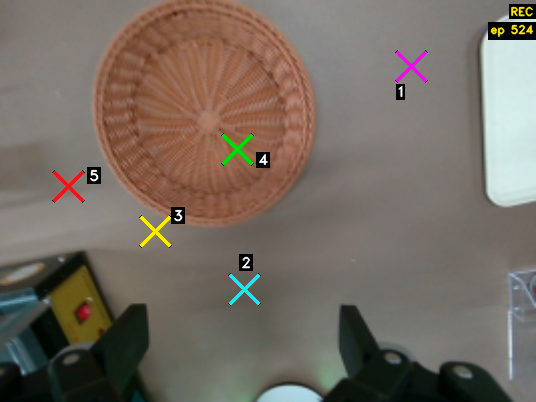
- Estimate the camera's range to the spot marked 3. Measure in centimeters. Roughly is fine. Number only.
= 54
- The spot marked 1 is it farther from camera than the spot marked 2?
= no
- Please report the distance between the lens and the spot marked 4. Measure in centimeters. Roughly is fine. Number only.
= 48
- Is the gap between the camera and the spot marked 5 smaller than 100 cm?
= yes
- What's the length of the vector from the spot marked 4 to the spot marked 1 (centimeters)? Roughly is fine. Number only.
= 27
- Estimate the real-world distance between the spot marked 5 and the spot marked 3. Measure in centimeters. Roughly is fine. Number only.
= 16
